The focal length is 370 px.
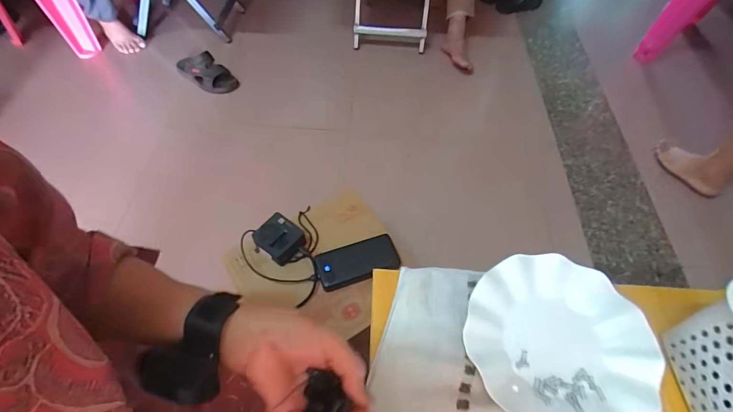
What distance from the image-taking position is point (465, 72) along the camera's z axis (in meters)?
1.434

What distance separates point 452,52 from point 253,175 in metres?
1.052

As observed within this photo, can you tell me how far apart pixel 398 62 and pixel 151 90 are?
1.019 metres

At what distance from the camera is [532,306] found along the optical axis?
1.327 feet

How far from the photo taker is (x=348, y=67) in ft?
5.106

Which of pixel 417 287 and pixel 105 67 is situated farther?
pixel 105 67

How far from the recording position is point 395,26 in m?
1.464

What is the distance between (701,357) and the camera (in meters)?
0.342

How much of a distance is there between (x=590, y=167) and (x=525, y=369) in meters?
1.029

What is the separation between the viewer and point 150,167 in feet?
5.515

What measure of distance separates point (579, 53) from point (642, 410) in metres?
1.573

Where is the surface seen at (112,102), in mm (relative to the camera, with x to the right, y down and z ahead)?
(-1043, -425, 1518)

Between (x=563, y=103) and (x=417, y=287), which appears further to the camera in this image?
(x=563, y=103)

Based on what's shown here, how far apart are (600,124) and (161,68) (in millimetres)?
1669

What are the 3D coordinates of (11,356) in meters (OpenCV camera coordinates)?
(-0.191, 0.081, 0.199)

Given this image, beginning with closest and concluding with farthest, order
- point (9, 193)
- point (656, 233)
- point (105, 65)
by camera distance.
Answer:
point (9, 193), point (656, 233), point (105, 65)

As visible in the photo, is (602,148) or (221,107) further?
(221,107)

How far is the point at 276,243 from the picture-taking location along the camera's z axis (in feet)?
2.334

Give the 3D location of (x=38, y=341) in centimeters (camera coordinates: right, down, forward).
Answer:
(-18.2, 7.5, 20.5)

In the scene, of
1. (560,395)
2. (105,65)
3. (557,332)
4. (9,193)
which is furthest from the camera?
(105,65)

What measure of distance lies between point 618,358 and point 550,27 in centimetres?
166.7

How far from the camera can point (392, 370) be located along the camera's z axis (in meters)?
0.368

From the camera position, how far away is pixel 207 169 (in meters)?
1.761
